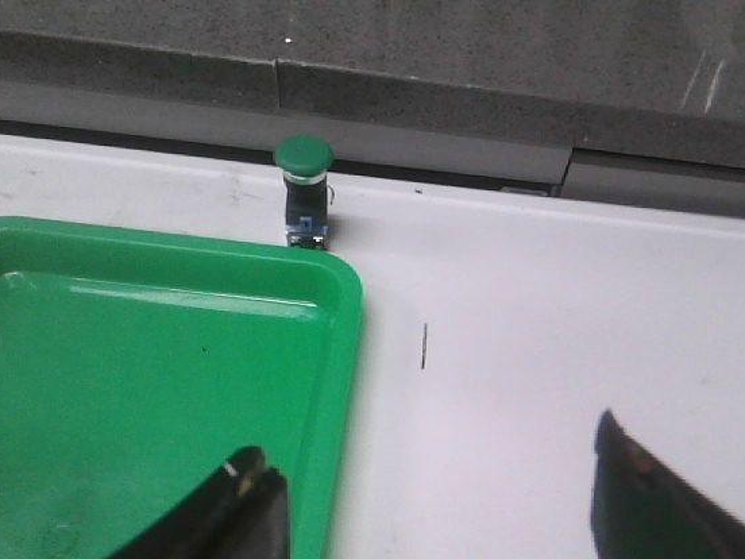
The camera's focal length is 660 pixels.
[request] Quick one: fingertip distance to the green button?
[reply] ~0.356 m
